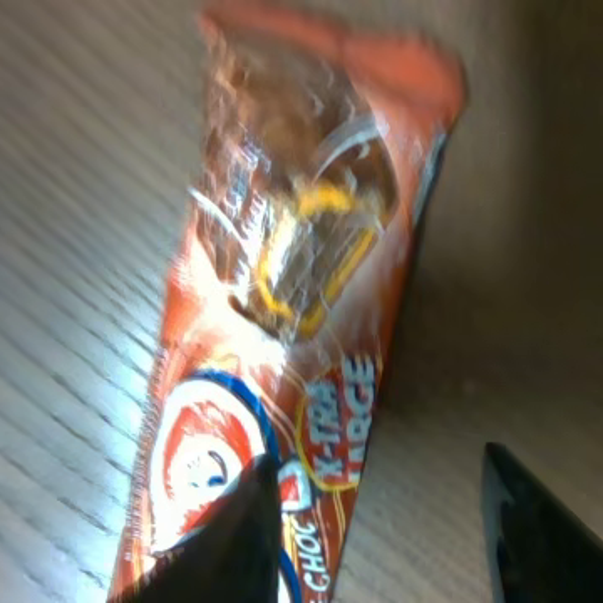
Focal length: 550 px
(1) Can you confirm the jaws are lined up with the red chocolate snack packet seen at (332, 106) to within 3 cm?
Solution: no
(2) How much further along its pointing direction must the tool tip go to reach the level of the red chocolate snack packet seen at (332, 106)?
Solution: about 0.033 m
